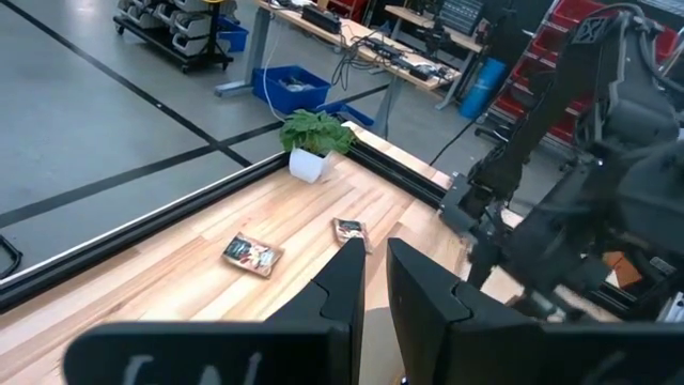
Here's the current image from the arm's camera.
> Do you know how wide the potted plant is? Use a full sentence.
The width of the potted plant is 11.6 centimeters.
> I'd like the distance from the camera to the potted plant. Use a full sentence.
In camera coordinates, the potted plant has a depth of 62.5 centimeters.
